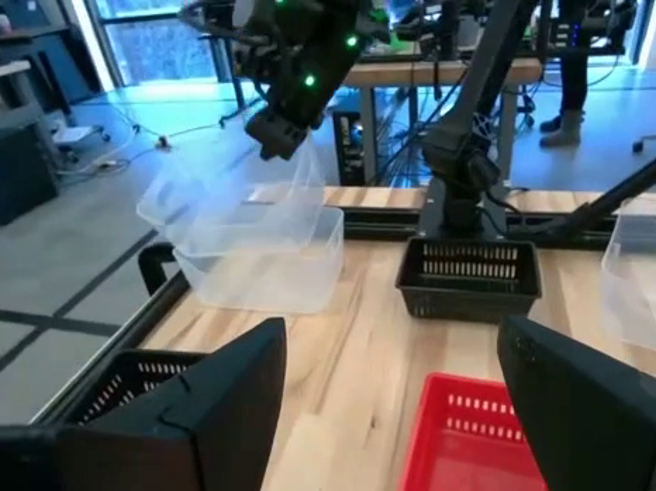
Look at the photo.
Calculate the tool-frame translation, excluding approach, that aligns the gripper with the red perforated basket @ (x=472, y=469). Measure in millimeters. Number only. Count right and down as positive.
91, 237

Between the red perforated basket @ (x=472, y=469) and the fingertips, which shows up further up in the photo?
the fingertips

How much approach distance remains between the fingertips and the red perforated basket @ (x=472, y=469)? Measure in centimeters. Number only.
19.7

